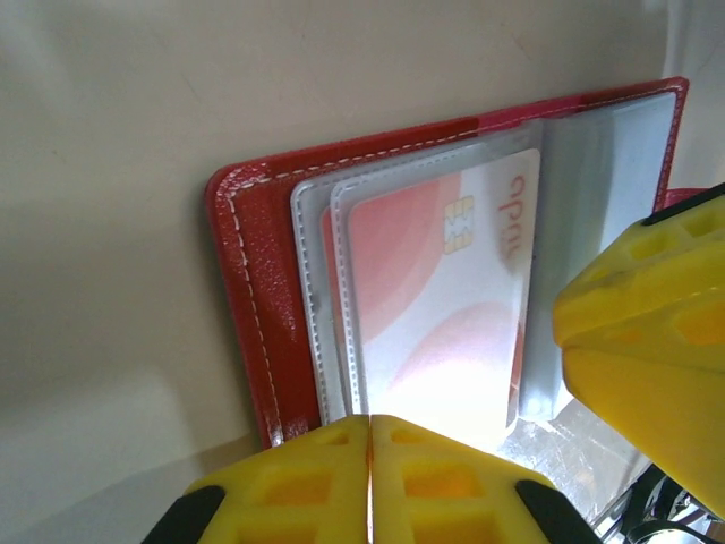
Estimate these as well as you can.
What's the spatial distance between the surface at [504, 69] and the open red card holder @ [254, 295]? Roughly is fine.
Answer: Roughly 3in
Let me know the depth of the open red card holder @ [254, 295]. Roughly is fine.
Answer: Roughly 3in
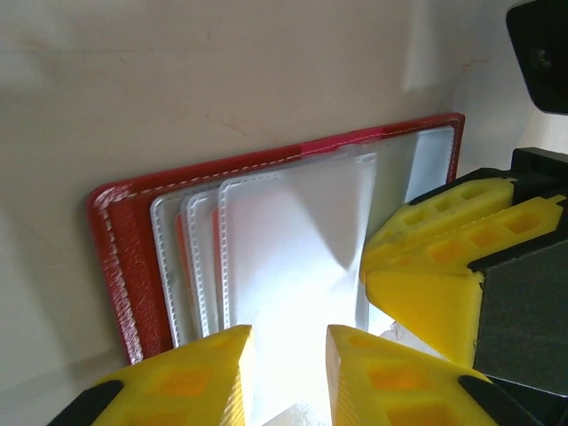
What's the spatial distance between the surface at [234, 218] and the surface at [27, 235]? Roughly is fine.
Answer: Roughly 2in
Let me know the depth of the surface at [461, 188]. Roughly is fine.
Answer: Roughly 6in
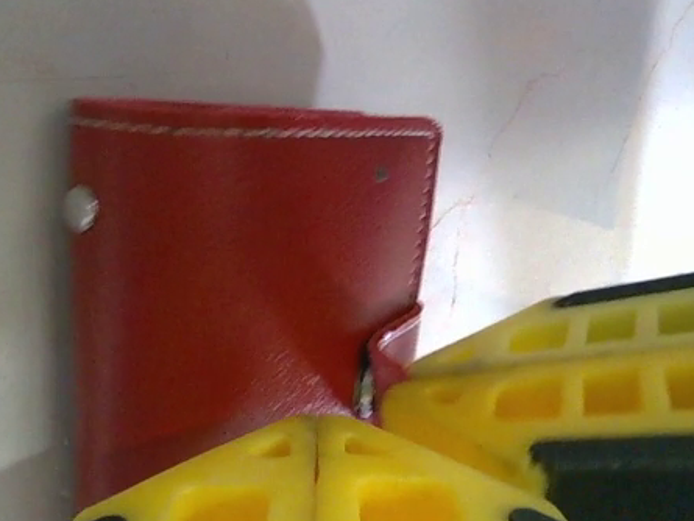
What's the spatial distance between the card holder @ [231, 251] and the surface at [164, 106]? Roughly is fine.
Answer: Roughly 1in
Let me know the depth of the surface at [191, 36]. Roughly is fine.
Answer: Roughly 4in
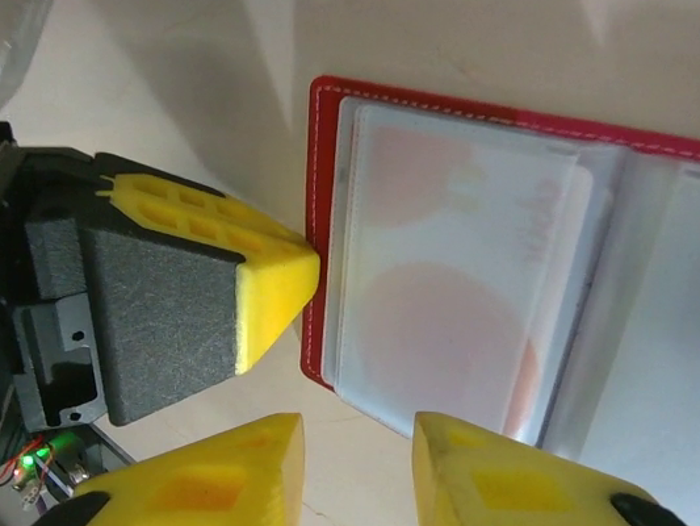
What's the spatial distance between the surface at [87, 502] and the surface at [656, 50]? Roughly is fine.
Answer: Roughly 5in
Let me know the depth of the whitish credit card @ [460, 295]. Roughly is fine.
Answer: Roughly 5in
